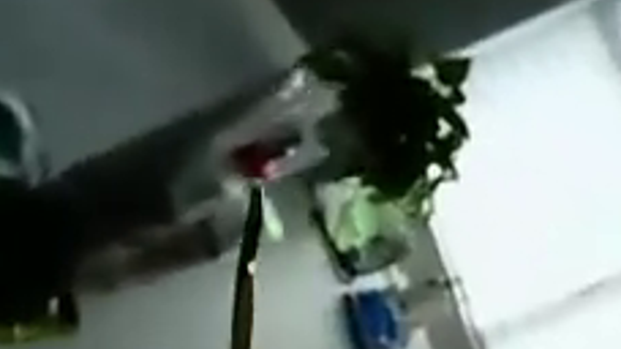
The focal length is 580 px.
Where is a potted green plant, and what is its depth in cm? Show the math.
Location: (399, 132)
Edge pixels: (367, 184), (398, 45)
Apparent span = √((398 − 367)² + (184 − 45)²) = 142 px
True span ≈ 27.5 cm
Depth = focal length × true span / apparent span = 580 × 27.5 / 142 = 112.3 cm
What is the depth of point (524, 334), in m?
2.143
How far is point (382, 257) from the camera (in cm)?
123.0
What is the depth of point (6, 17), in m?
0.386
